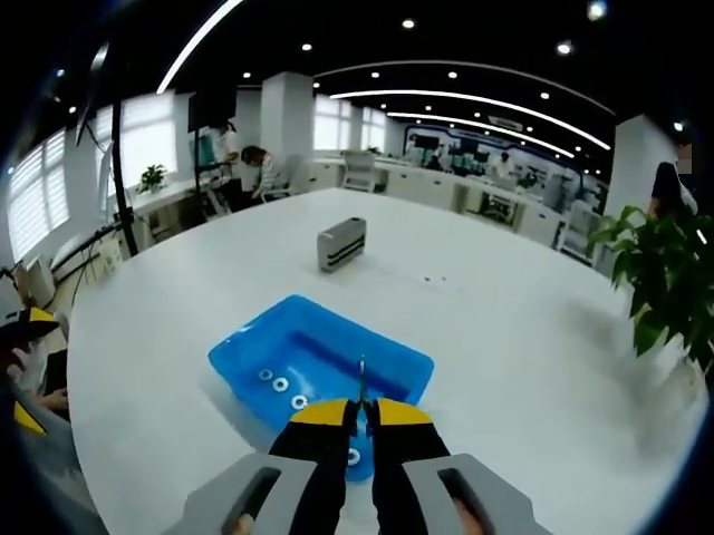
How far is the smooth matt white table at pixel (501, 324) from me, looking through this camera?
I'd say 31.0 cm.
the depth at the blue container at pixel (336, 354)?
I'd estimate 24.7 cm.
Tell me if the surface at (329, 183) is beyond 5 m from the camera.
nope
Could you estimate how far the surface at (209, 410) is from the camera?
That's 17.4 cm.
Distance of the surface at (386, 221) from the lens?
Depth: 66.7 cm.
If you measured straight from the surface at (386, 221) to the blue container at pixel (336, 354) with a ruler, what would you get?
About 50.7 cm.
